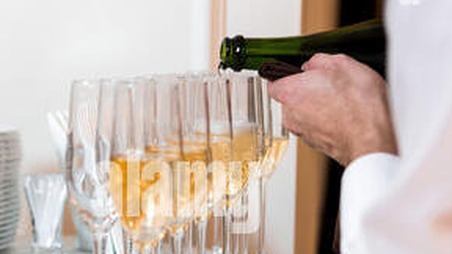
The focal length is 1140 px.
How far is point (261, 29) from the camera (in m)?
1.496
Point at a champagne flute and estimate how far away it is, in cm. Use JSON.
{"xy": [142, 223], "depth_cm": 77.2}
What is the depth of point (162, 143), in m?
0.758
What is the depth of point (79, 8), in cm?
147.6
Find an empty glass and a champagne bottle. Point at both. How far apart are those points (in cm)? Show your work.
Empty glass: pixel (91, 212), depth ≈ 80.7 cm
Champagne bottle: pixel (306, 47), depth ≈ 115.6 cm
Difference in the image plane ≈ 25.5 cm
Depth difference = 115.6 - 80.7 = 34.9 cm
Distance = sqrt(difference in the image plane^2 + depth difference^2) = sqrt(25.5^2 + 34.9^2) = 43.2 cm
